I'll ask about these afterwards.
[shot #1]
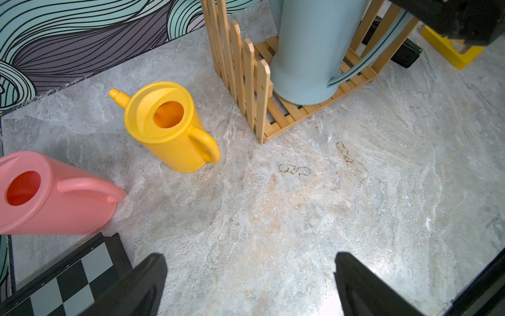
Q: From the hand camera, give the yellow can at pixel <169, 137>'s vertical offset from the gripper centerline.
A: Up 11 mm.
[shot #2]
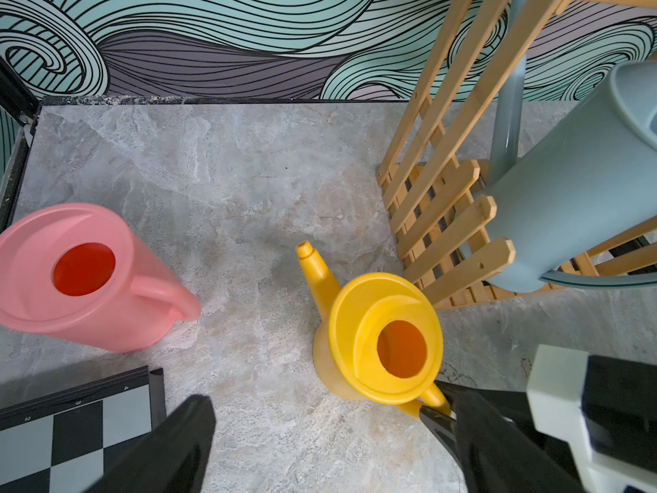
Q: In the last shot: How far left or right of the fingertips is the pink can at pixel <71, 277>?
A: Left 201 mm.
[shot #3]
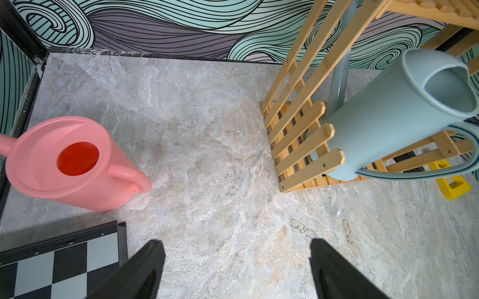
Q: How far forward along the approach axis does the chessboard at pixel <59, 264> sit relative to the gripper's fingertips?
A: Approx. 66 mm.
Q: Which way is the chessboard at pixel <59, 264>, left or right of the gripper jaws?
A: Left.
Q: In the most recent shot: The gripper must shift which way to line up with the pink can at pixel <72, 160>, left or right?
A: Left.
